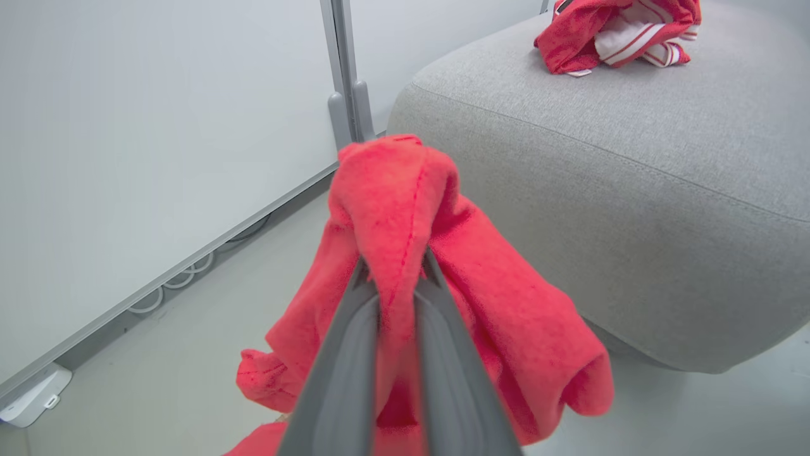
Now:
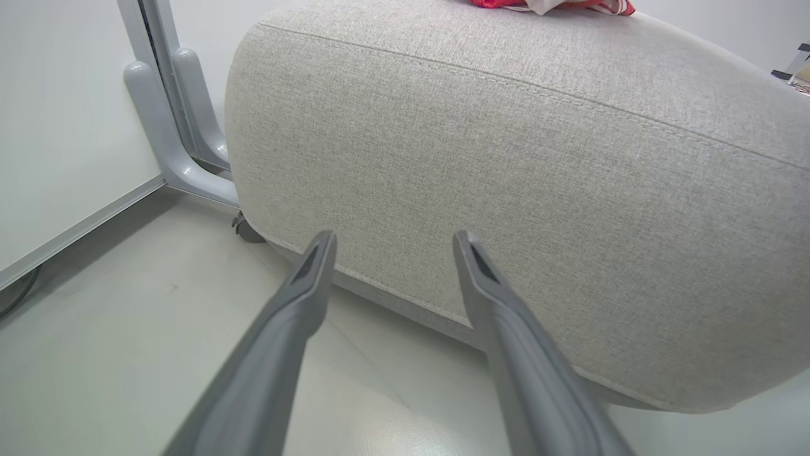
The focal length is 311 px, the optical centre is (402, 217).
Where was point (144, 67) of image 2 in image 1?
[338, 95]
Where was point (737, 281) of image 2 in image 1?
[680, 264]
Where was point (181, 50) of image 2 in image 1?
[357, 81]
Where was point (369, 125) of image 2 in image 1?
[467, 149]
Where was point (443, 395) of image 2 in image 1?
hidden
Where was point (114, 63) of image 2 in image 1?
[324, 94]
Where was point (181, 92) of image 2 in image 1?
[355, 108]
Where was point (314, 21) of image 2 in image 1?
[443, 86]
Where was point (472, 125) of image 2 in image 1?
[523, 154]
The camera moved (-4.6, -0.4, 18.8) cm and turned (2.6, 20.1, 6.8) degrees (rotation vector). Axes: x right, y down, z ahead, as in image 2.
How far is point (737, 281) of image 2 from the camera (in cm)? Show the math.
In image 1: (680, 264)
Lens distortion: too large to triangulate
Depth ≈ 17.9 cm
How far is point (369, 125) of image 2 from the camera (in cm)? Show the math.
In image 1: (467, 149)
Lens distortion: small
Corrected for the turn = (467, 149) rotated by (-2.6, -20.1, -6.8) degrees = (349, 164)
Shift in y = 164 - 125 = 39 px
Pixels from centre = 164 - 217 = -53 px
Depth = (focal length * move down - pixels from centre * move ahead) / shift = (311 * (-0.4) - (-53) * 18.8) / 39 = (-124.4 - (-996.4)) / 39 = 872 / 39 = 22.4 cm
